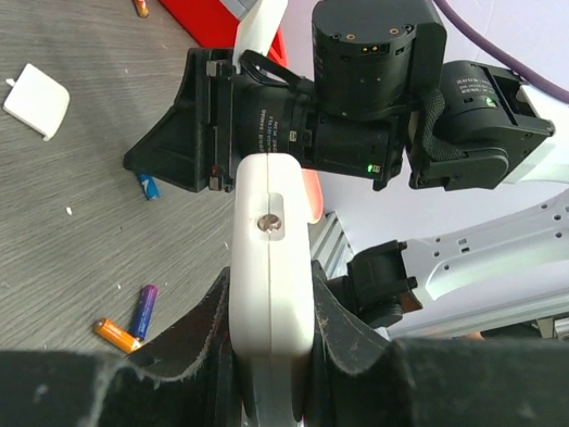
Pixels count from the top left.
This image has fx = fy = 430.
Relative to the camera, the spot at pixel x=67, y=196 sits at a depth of 0.287 meters.
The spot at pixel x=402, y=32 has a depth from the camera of 0.215 meters.
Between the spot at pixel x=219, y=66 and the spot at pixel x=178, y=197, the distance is 0.164 meters.
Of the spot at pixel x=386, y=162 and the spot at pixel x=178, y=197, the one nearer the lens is the spot at pixel x=386, y=162.
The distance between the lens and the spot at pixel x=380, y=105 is 0.248 meters.
